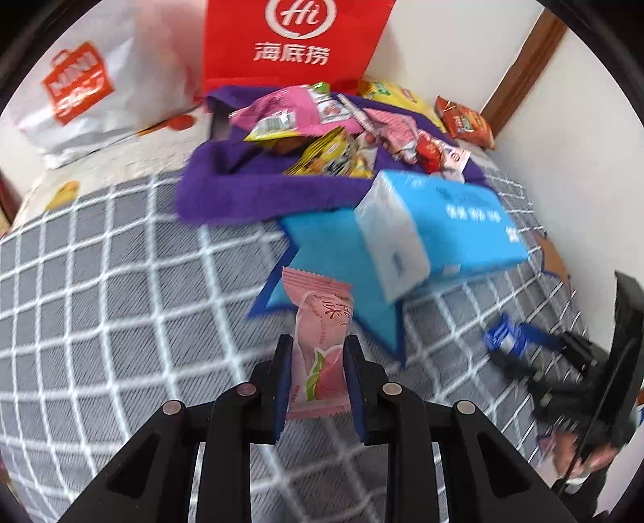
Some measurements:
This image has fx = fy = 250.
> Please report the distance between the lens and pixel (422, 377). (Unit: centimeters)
~15.8 cm
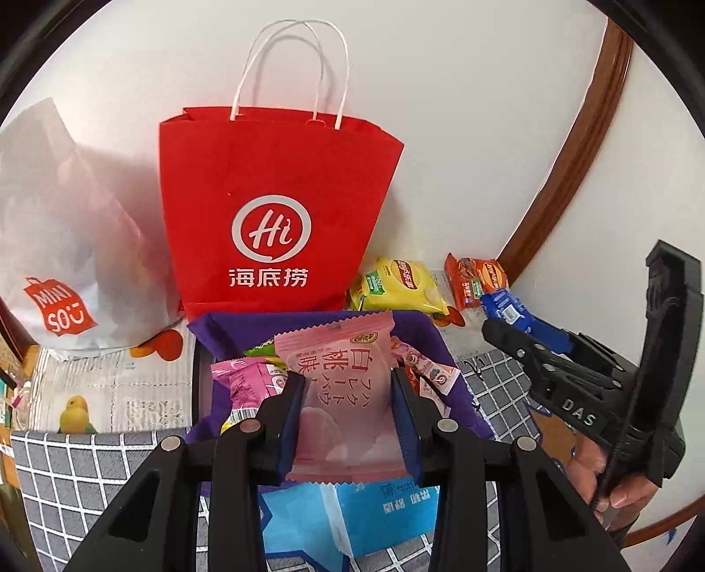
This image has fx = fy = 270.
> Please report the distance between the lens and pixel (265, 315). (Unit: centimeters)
~34.0 cm
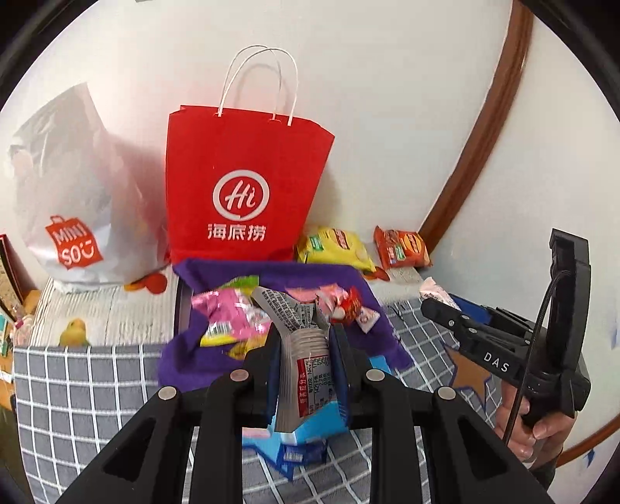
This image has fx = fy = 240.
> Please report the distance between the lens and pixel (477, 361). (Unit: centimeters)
~12.2 cm
